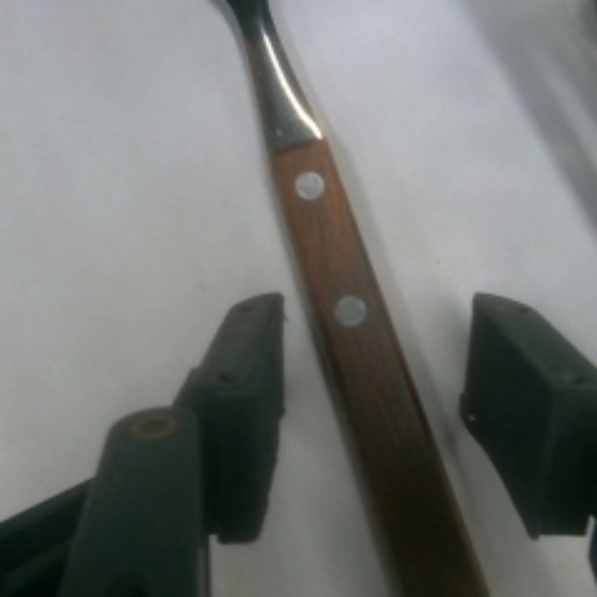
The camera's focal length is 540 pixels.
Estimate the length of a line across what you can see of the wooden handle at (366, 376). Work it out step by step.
True span ≈ 1.3 cm
Edges: (340, 386), (403, 364)
Span in the image = sqrt((403 - 340)^2 + (386 - 364)^2) = 67 px
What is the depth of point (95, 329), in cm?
11.6
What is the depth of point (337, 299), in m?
0.108
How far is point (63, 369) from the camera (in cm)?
11.5
